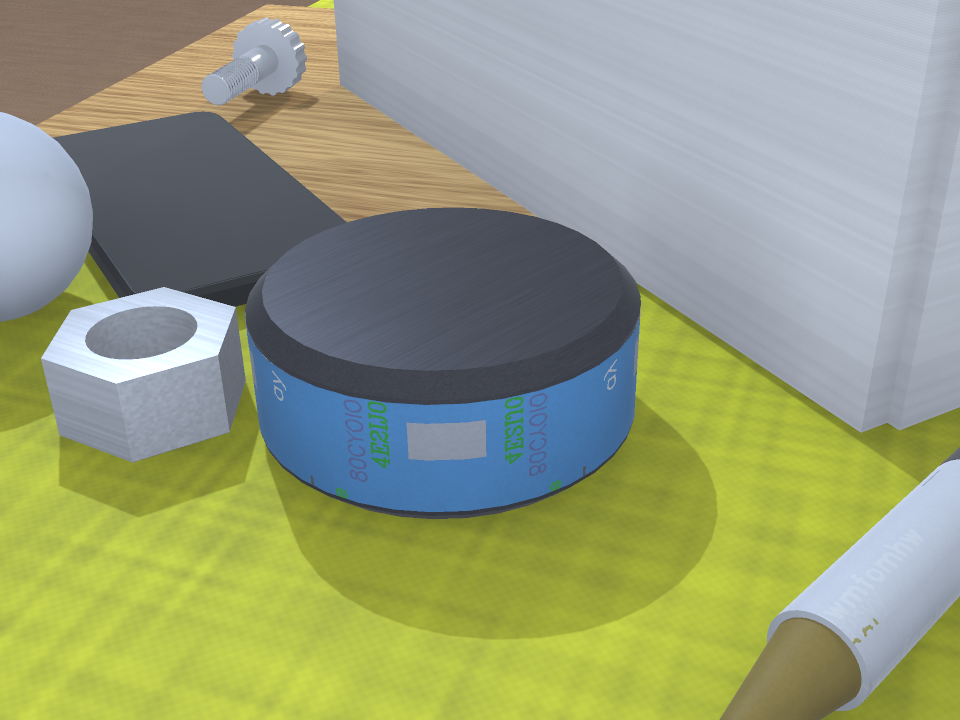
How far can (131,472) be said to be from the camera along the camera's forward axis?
0.825 feet

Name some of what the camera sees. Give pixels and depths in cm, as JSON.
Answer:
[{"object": "phone", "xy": [190, 206], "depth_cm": 35.0}, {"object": "nut", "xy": [150, 388], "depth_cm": 24.8}]

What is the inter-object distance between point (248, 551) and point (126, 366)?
0.052 m

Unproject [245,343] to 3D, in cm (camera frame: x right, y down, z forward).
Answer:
(-6.0, -0.4, 29.9)

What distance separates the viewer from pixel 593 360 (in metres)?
0.227

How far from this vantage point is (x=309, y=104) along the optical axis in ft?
1.500

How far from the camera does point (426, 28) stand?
15.52 inches

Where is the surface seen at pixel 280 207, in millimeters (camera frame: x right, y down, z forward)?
(-59, -45, 348)

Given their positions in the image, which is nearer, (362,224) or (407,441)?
(407,441)

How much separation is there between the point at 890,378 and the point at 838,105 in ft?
0.196

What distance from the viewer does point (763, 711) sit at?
174 mm

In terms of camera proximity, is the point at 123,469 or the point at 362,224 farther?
the point at 362,224

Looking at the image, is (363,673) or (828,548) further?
(828,548)

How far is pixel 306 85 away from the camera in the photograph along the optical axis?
0.478 metres

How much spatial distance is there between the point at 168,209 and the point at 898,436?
215 mm

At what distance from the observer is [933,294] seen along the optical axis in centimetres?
24.0

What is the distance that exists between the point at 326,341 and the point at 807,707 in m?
0.110

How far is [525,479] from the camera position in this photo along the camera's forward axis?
230 mm
